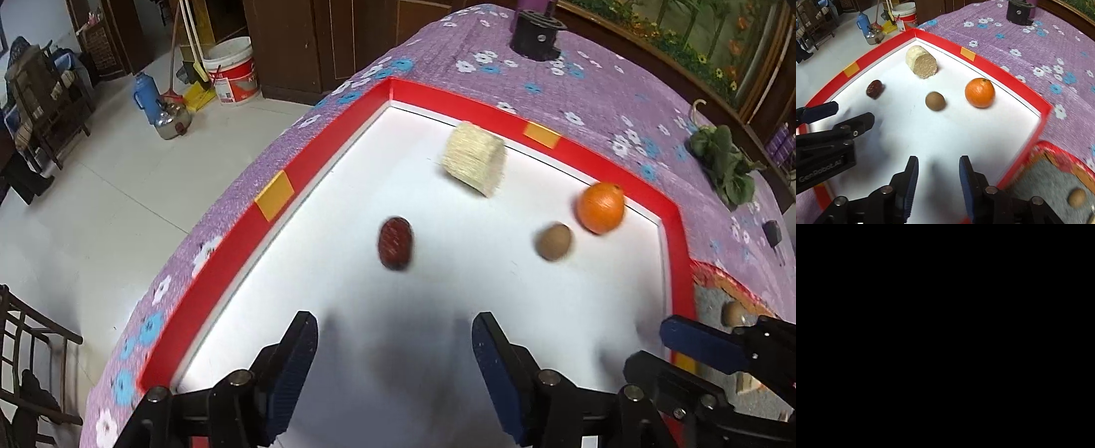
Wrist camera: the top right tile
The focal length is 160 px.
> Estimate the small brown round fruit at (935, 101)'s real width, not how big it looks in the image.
The small brown round fruit at (935, 101) is roughly 2.5 cm across.
